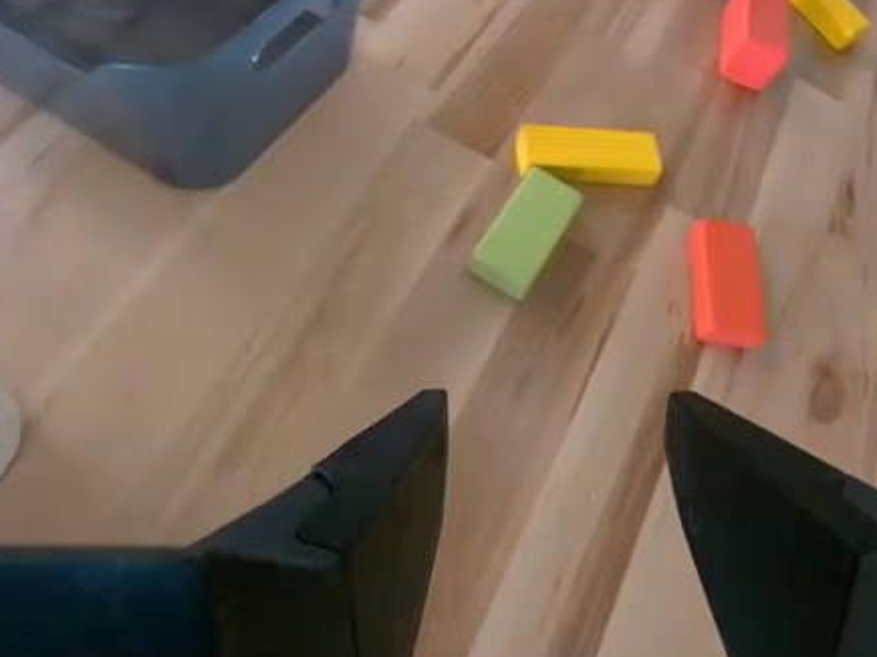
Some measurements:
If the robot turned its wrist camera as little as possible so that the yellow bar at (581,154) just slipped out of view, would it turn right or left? Left
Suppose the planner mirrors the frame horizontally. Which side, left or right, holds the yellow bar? Left
